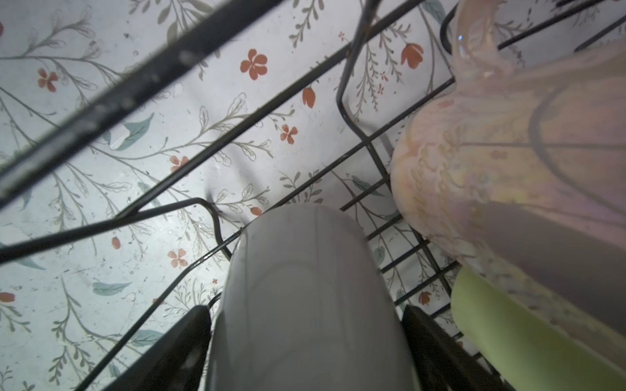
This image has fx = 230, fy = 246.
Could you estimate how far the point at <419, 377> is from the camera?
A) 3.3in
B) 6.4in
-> A)
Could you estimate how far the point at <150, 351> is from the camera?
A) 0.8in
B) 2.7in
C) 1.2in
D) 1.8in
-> B)
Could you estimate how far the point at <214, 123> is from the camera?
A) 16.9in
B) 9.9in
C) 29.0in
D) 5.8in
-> D)
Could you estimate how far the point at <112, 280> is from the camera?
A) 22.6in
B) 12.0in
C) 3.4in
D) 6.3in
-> D)
